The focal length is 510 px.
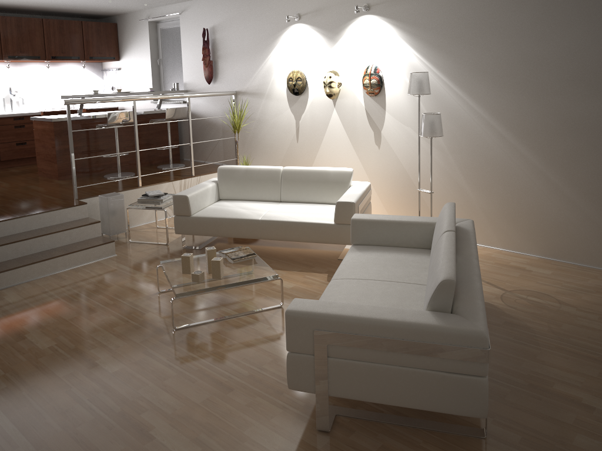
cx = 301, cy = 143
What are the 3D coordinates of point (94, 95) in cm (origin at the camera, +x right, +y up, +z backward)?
(-266, 62, -663)

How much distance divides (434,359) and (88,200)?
14.3 ft

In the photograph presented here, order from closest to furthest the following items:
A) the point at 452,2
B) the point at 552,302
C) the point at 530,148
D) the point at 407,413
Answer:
the point at 407,413
the point at 552,302
the point at 530,148
the point at 452,2

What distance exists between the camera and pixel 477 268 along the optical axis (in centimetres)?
283

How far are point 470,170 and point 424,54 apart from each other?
121 cm

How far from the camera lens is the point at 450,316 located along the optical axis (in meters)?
2.27

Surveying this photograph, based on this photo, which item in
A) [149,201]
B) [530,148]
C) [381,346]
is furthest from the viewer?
[149,201]

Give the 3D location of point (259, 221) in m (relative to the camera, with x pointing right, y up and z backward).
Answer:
(-0.38, -0.72, -4.69)

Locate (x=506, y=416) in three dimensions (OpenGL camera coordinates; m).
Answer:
(0.99, -1.31, -2.48)

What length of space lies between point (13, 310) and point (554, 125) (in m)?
4.53

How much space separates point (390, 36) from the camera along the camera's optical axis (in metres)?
5.31

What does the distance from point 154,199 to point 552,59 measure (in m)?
3.97

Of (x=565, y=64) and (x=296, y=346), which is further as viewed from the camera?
(x=565, y=64)

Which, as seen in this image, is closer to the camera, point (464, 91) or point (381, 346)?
point (381, 346)

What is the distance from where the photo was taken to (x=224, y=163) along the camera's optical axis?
732 centimetres

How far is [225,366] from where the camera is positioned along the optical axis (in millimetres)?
2977

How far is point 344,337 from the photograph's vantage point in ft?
7.56

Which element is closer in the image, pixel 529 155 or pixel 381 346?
pixel 381 346

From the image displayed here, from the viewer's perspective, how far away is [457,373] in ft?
7.21

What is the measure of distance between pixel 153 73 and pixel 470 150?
17.7 ft

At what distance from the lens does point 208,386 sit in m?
2.79

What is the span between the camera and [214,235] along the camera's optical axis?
4836 millimetres

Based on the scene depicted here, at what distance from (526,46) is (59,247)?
457 centimetres
